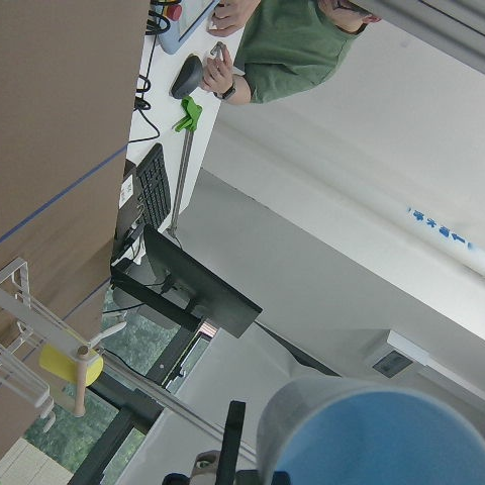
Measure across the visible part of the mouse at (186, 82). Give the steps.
Real size ≈ 10.3 cm
Edge pixels: (178, 98), (199, 58)
Size in pixels = √((199 − 178)² + (98 − 58)²) = 45 px
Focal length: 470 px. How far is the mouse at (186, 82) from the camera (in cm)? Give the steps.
Depth = focal length × real size ÷ size in pixels = 470 × 10.3 ÷ 45 = 107.6 cm
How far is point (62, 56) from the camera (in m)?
0.52
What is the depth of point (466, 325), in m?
2.31
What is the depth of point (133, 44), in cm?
63.8
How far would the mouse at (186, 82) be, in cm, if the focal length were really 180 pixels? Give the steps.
Depth = focal length × real size ÷ size in pixels = 180 × 10.3 ÷ 45 = 41.2 cm
